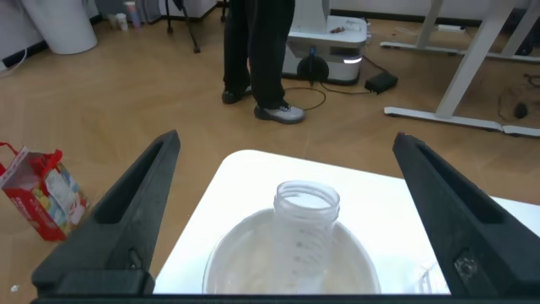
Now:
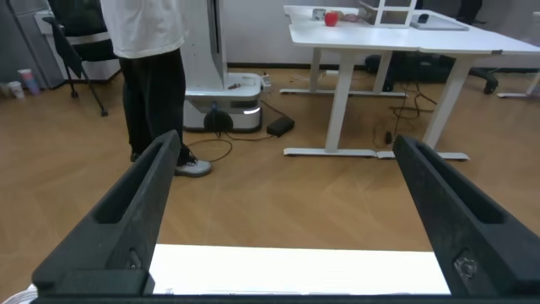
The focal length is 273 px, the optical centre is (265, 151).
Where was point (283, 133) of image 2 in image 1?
[383, 89]
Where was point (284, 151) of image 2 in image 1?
[385, 110]
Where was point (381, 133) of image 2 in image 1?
[511, 104]
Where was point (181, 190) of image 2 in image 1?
[271, 135]
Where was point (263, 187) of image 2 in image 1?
[359, 145]
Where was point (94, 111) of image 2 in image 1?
[187, 48]
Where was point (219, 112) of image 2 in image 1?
[317, 59]
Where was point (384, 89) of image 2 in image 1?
[518, 51]
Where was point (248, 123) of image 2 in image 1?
[346, 74]
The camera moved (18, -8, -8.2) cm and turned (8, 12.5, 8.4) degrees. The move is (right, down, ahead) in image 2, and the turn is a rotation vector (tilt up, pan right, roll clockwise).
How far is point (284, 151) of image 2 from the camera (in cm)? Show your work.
In image 1: (385, 110)
Lens distortion: small
With the camera's turn undone = (385, 110) rotated by (-8, -12.5, -8.4) degrees = (314, 138)
Parallax in x = 314 - 284 = 30 px
Pixels from centre = 314 - 265 = 49 px
Depth = (focal length × move right - pixels from centre × move ahead) / parallax = (273 × 18 - 49 × (-8.2)) / 30 = (4914 - (-401.8)) / 30 = 5315.8 / 30 = 177.2 cm
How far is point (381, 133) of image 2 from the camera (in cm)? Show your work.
In image 1: (511, 104)
Lens distortion: small
With the camera's turn undone = (511, 104) rotated by (-8, -12.5, -8.4) degrees = (411, 121)
Parallax in x = 411 - 381 = 30 px
Pixels from centre = 411 - 265 = 146 px
Depth = (focal length × move right - pixels from centre × move ahead) / parallax = (273 × 18 - 146 × (-8.2)) / 30 = (4914 - (-1197.2)) / 30 = 6111.2 / 30 = 203.7 cm
